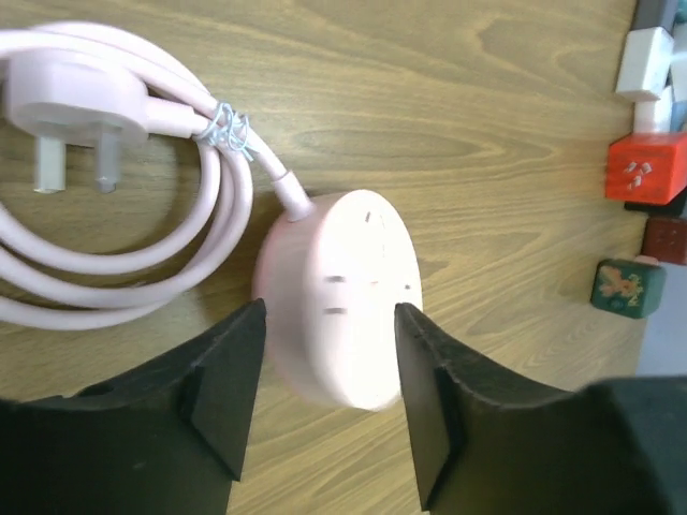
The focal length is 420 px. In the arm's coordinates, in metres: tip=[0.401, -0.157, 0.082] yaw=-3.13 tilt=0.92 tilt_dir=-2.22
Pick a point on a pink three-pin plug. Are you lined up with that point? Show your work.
Pink three-pin plug: at (70, 107)
Spot straight below the gripper: (289, 292)
Gap right in the picture: about -0.068 m
Gap up in the picture: about 0.066 m
Picture right, in the arm's axes = (cos(yaw), sin(yaw)) = (cos(-3.13), sin(-3.13)) = (-1.000, -0.012)
Picture up, in the arm's axes = (-sin(yaw), cos(yaw)) = (0.012, -1.000)
Move = gap right * picture right + gap up * picture up = -0.068 * (-1.000, -0.012) + 0.066 * (0.012, -1.000) = (0.069, -0.065) m
Target = tip + move = (0.401, -0.157) + (0.069, -0.065) = (0.470, -0.222) m
Length of the move = sqrt(0.069^2 + (-0.065)^2) = 0.095 m
Lined up (within 0.02 m)? 0.095 >= 0.02, so no
